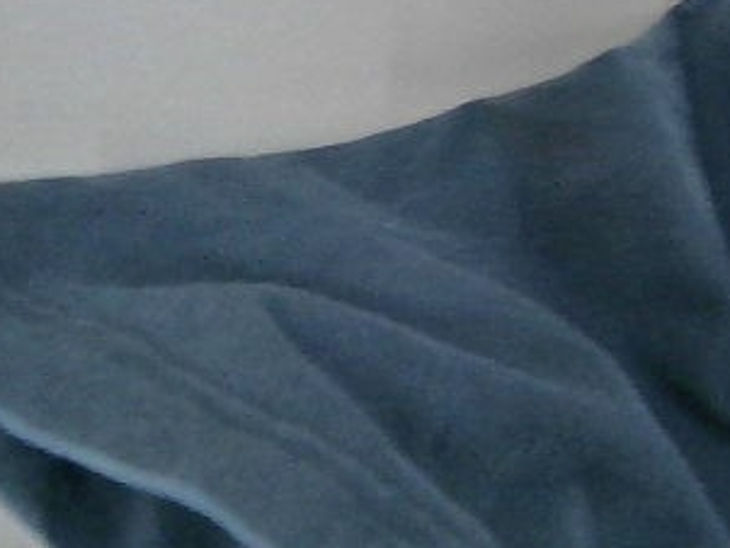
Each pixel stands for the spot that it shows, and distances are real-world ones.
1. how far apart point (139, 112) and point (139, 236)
Around 2.1 cm, point to point.
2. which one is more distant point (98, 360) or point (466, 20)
I think point (466, 20).
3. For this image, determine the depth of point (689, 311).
About 21.1 cm from the camera.
